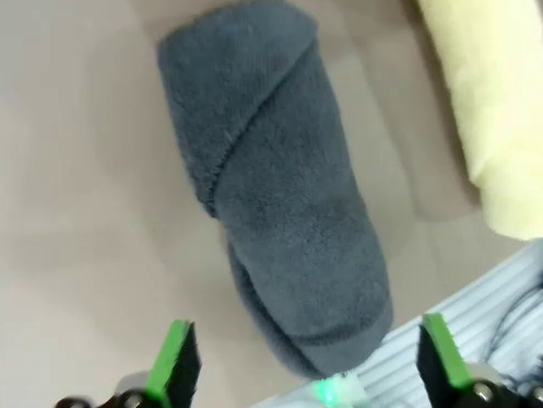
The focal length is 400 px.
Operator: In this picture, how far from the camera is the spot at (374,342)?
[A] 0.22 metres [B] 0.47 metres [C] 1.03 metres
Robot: [A]
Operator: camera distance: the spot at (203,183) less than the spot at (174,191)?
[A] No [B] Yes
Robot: [B]
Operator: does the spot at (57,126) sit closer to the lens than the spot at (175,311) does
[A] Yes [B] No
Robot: [A]
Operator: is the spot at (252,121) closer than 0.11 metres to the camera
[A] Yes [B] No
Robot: [B]
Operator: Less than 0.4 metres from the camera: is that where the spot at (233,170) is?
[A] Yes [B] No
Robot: [A]
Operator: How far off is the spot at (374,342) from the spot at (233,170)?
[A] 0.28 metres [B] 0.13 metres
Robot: [B]
